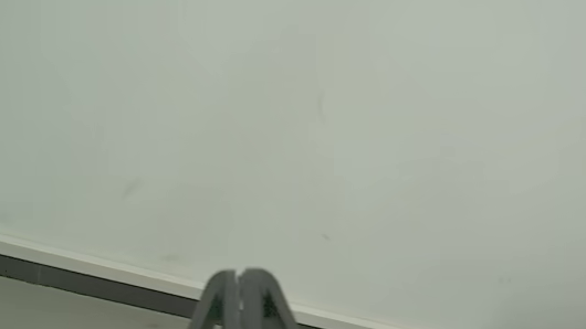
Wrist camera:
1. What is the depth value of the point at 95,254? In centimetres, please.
Its depth is about 72.9 centimetres.
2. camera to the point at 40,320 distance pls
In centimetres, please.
It's 68.3 centimetres away.
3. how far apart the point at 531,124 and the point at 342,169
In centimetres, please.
Looks like 23.3 centimetres.
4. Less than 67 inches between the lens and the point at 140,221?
Yes
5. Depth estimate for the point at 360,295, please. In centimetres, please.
Around 79.5 centimetres.
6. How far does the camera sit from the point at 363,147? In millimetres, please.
I'd estimate 698 millimetres.
